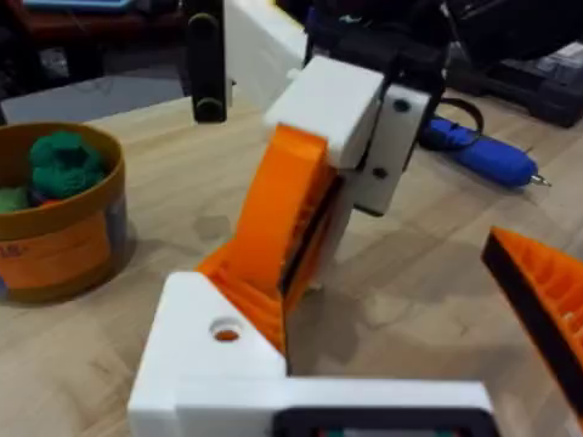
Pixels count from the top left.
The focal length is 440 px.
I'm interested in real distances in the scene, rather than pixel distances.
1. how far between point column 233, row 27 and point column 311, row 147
15.7 cm.
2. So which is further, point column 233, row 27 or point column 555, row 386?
Point column 555, row 386.
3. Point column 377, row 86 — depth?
18.6 cm.
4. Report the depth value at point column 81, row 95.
145.0 cm.
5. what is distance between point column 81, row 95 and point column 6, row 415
138.2 cm.
